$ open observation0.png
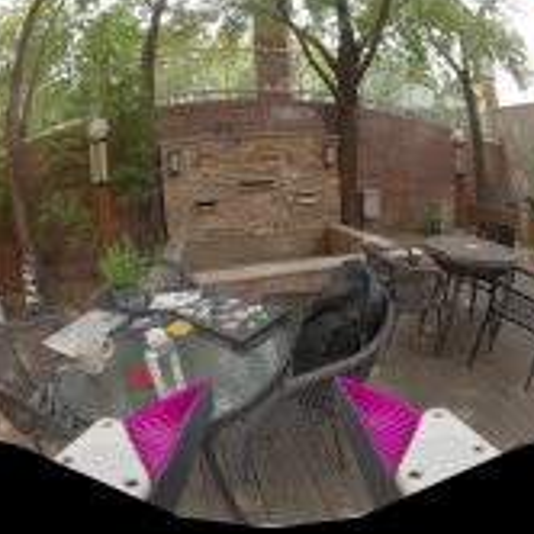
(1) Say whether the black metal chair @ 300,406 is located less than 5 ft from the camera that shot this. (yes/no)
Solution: Yes
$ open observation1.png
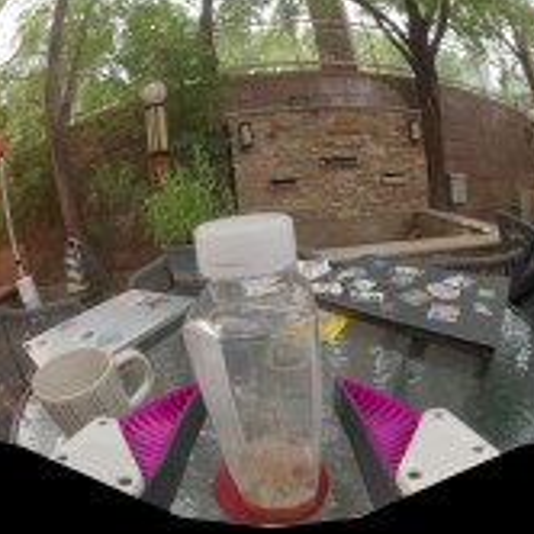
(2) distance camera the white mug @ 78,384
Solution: 0.7 ft
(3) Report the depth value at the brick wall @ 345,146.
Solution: 10.2 ft
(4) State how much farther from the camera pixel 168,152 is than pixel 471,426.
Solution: 7.5 ft
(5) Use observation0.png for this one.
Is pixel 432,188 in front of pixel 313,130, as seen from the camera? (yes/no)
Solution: No
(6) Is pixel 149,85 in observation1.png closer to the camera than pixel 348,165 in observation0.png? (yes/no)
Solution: Yes
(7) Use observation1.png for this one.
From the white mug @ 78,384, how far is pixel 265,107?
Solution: 11.5 ft
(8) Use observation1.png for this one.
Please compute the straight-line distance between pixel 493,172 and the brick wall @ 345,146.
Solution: 9.3 ft
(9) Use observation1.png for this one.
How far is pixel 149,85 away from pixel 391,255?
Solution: 8.3 ft
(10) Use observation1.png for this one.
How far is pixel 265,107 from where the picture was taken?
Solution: 10.0 ft
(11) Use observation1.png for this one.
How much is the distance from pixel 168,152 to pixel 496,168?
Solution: 16.2 ft
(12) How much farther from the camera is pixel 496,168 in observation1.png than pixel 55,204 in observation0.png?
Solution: 3.1 ft
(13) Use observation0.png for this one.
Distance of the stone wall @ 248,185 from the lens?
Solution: 12.3 ft
